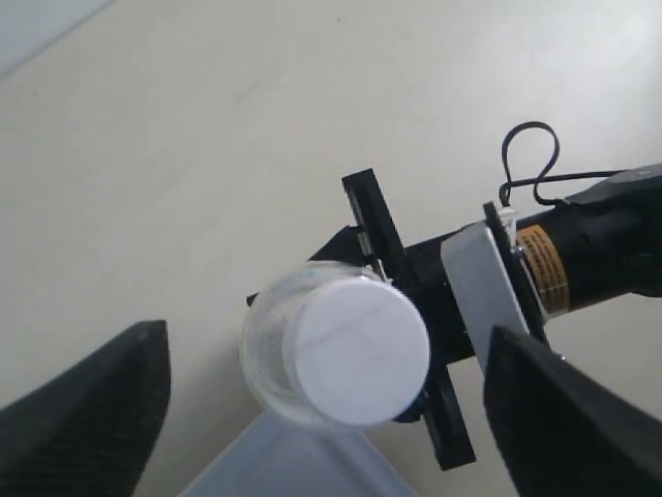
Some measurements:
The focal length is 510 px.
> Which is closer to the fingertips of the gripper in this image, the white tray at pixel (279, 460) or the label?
The label.
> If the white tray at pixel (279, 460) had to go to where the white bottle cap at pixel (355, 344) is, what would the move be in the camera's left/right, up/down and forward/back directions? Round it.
2 inches to the right / 5 inches up / 8 inches back.
